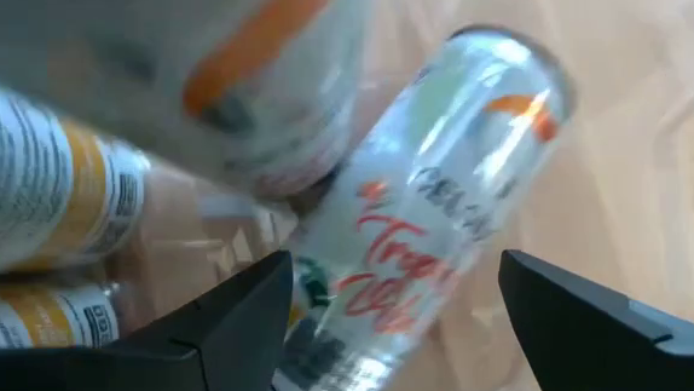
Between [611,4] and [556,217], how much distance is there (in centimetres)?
11.4

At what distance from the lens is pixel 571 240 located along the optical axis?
17.8 centimetres

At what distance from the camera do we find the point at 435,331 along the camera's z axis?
172 millimetres

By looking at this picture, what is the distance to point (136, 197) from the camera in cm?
17.0

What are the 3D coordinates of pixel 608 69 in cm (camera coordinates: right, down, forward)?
(13.0, -6.3, 18.9)

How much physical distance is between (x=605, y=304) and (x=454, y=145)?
66 mm

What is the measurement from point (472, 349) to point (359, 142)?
106 mm

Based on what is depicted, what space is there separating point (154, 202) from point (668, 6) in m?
0.269

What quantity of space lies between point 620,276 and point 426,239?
0.120 metres

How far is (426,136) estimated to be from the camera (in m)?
0.125

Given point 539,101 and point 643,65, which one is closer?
point 539,101

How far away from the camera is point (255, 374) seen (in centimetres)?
8.1

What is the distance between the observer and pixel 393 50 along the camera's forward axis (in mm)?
187

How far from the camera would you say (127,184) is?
0.537ft

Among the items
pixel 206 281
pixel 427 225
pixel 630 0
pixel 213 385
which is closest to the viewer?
pixel 213 385

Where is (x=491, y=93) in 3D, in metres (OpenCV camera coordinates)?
(0.047, -0.033, 0.126)

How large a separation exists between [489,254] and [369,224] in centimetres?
8.2

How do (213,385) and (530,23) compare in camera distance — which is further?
(530,23)

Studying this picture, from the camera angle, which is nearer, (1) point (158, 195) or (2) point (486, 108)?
(2) point (486, 108)

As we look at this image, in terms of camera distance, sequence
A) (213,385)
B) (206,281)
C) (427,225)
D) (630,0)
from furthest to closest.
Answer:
(630,0) → (206,281) → (427,225) → (213,385)

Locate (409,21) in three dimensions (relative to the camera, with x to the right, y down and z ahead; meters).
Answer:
(0.030, -0.084, 0.189)

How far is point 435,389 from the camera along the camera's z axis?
16.9cm

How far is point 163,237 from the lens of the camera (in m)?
0.174
